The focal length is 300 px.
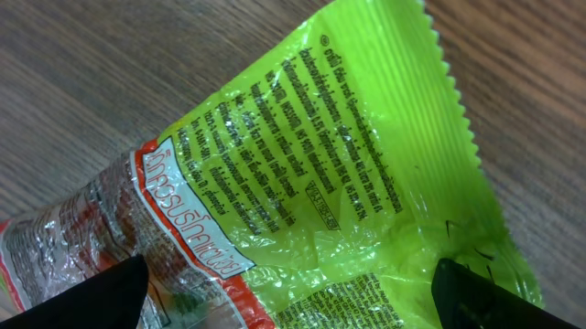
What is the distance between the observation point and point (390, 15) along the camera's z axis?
0.248 ft

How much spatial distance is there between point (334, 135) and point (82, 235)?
94 mm

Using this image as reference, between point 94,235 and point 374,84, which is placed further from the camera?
point 94,235

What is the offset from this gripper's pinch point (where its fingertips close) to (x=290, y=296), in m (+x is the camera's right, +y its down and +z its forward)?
(0.000, 0.009, 0.004)

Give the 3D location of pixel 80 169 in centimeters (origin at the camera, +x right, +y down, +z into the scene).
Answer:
(-8.0, 0.2, 11.2)

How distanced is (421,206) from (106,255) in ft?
0.34

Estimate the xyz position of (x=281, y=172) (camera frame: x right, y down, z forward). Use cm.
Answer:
(-0.3, 0.3, 8.6)

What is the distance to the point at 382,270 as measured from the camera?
9.3 centimetres

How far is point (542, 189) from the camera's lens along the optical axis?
0.09 m

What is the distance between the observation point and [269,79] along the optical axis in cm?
8.2

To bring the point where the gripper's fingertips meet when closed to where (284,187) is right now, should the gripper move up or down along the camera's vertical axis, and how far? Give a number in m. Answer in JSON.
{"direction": "up", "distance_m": 0.028}

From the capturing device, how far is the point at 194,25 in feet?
0.30

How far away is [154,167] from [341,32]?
67 mm

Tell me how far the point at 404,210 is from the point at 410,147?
0.063 feet

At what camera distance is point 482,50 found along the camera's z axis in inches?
3.21

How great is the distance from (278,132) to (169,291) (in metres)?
0.07

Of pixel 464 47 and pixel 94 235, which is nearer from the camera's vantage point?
pixel 464 47

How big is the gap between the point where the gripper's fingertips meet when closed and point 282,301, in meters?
0.01

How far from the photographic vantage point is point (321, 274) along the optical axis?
0.311 feet

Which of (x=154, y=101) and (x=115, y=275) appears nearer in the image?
(x=115, y=275)

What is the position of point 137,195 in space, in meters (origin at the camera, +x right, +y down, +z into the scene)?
(-0.048, 0.010, 0.093)

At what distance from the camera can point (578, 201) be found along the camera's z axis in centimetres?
8.5

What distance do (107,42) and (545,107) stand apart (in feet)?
0.45

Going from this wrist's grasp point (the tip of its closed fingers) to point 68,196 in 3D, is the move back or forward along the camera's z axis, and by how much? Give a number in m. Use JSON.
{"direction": "forward", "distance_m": 0.019}

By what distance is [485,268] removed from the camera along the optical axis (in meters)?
0.09
